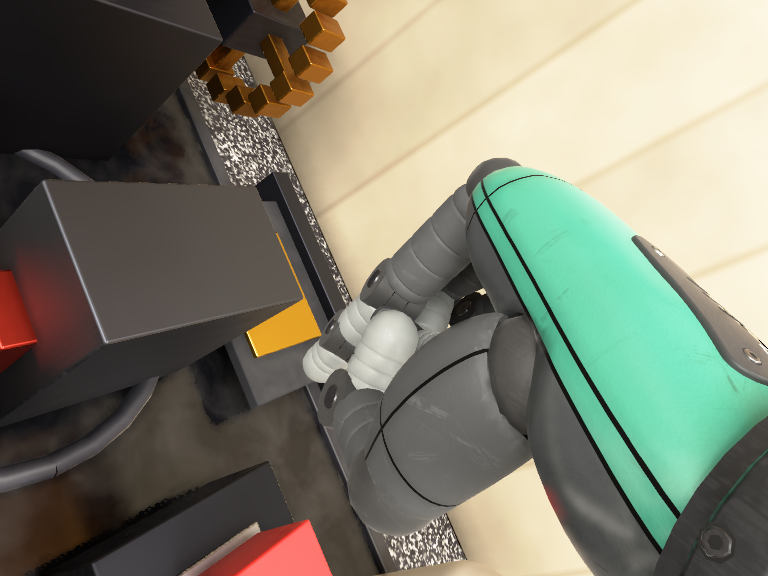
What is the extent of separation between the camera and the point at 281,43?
0.55 m

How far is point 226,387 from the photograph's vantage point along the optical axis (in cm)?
50.5

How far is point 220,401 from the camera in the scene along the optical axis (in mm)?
494

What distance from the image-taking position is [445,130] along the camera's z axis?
63.9cm

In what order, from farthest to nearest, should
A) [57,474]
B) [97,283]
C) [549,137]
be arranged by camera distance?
[549,137], [57,474], [97,283]

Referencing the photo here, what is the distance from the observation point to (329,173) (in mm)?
731

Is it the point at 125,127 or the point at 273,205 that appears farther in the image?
the point at 273,205

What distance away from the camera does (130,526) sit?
38.7cm

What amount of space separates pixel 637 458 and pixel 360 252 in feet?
2.15

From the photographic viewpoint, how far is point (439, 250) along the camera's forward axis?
0.15 metres

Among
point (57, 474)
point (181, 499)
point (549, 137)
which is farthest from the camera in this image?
point (549, 137)

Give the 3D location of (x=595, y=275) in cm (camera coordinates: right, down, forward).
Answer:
(3.6, -0.2, 9.5)

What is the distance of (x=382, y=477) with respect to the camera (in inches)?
4.54

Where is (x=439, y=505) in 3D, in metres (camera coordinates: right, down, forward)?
(0.011, 0.044, 0.113)

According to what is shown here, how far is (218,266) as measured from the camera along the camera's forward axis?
340 millimetres

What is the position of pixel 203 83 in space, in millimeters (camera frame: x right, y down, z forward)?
(-223, -253, 686)

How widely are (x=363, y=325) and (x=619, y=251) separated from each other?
8.6 centimetres

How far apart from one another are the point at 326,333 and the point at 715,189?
0.47 meters

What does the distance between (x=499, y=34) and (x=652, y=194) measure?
0.23 m

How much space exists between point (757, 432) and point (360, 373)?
10.0cm

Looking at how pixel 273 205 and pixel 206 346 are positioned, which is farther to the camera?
pixel 273 205

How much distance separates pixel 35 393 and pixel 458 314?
0.827 ft

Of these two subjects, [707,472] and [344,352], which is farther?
[344,352]
